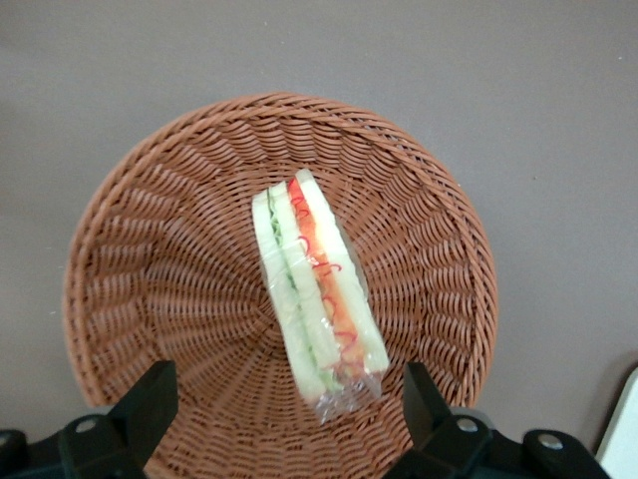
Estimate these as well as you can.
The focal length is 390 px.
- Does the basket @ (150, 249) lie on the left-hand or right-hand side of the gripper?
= left
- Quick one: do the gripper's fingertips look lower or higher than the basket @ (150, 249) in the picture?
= lower
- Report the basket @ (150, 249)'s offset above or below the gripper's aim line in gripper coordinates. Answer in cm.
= up by 2.6
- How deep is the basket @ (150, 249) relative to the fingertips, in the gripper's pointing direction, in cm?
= 14.0
